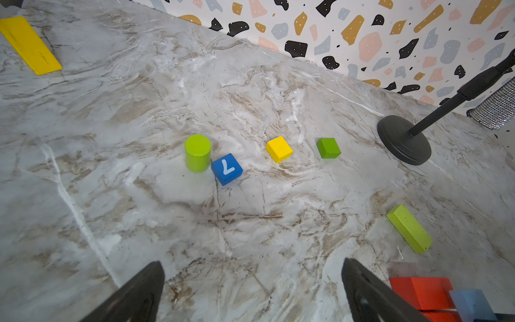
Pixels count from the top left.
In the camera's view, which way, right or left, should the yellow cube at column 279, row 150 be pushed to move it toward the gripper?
left
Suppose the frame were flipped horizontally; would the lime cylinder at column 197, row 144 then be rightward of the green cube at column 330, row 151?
yes
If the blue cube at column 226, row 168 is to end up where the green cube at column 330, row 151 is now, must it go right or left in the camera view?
right
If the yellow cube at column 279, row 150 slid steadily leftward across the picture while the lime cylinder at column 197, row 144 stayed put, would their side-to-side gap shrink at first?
yes
